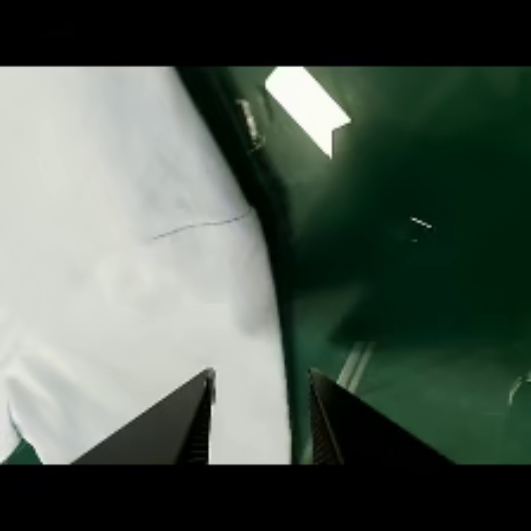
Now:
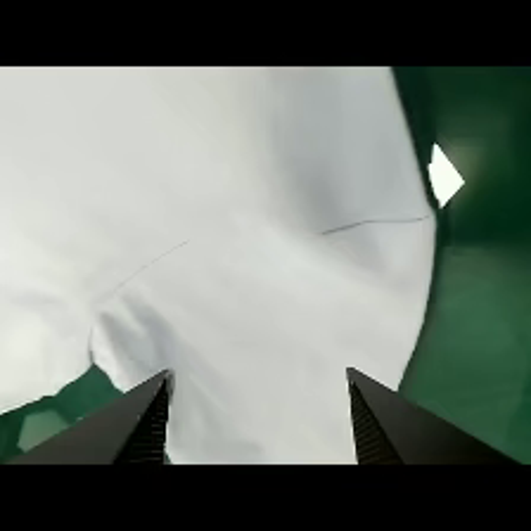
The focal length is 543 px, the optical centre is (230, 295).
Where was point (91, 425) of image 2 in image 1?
on the gripper
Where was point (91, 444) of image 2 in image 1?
on the gripper
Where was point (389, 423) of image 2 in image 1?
on the gripper
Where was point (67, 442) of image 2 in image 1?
on the gripper
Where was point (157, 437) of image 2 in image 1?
on the gripper
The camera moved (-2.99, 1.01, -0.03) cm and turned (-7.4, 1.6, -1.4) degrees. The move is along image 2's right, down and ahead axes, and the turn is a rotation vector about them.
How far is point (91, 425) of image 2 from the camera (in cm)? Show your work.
In image 1: it moves with the camera, so can't triangulate
Depth ≈ 12.7 cm
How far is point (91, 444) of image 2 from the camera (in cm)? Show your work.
In image 1: it moves with the camera, so can't triangulate
Depth ≈ 11.7 cm
